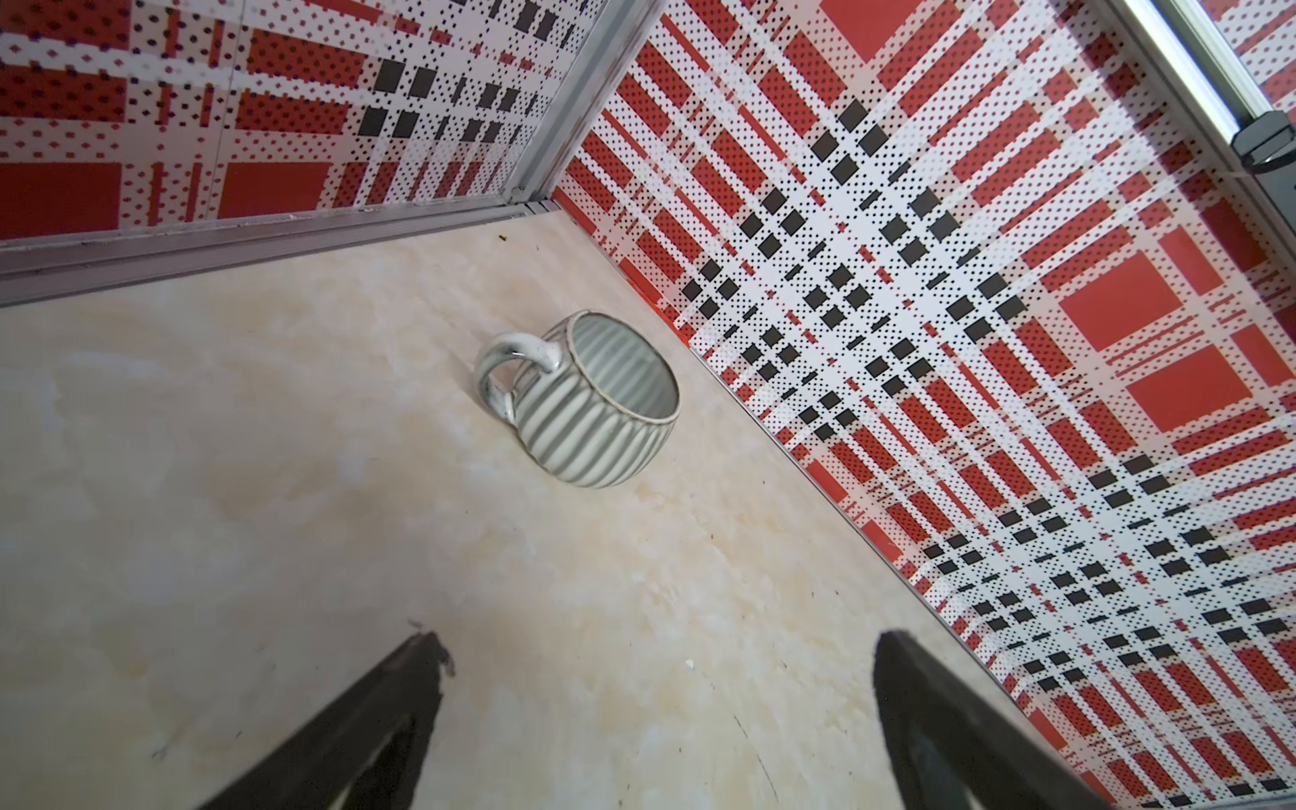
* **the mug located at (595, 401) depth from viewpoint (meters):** 0.24
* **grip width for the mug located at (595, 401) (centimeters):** 10
